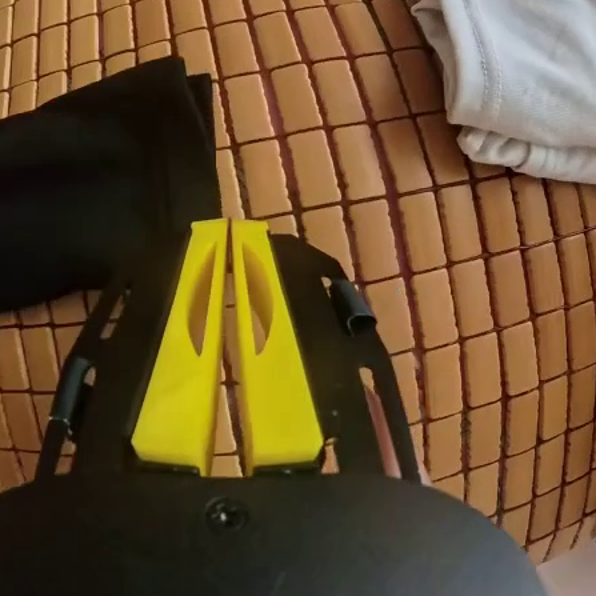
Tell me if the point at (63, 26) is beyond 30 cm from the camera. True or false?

false

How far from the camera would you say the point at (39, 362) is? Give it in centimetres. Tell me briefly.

Estimated at 18.1 cm.

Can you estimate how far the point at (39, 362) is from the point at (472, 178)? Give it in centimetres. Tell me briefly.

Looks like 26.1 cm.

